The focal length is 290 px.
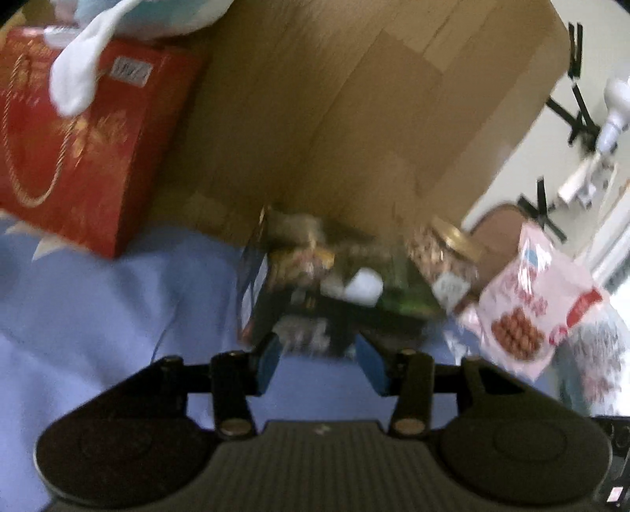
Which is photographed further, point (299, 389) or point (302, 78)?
point (302, 78)

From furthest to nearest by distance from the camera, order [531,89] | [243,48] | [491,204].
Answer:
1. [491,204]
2. [531,89]
3. [243,48]

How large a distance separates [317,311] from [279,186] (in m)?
0.182

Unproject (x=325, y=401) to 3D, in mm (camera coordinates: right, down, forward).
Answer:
(2, 113, 238)

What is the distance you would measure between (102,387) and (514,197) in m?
0.552

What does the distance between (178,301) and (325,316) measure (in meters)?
0.127

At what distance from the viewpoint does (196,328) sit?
0.225 metres

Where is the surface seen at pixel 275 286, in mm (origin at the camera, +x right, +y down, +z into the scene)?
(-32, 11, 202)

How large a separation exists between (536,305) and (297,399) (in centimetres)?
40.6

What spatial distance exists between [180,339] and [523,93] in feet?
1.580

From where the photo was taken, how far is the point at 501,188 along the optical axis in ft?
1.230

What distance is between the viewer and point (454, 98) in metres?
0.276

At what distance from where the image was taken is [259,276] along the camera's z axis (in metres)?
0.226

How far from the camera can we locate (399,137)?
12.31 inches

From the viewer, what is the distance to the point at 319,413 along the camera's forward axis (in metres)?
0.225

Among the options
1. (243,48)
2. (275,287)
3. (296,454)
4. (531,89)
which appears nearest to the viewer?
(296,454)

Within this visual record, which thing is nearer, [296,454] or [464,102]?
[296,454]

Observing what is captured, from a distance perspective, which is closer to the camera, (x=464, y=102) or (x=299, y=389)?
(x=299, y=389)

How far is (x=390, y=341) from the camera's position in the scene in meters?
0.278

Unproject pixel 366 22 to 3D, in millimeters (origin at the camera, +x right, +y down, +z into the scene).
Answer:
(45, -253, 217)

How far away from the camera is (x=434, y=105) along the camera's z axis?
0.931 feet

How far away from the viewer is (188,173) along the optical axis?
30.4 cm

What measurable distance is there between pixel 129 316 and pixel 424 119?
0.360 meters
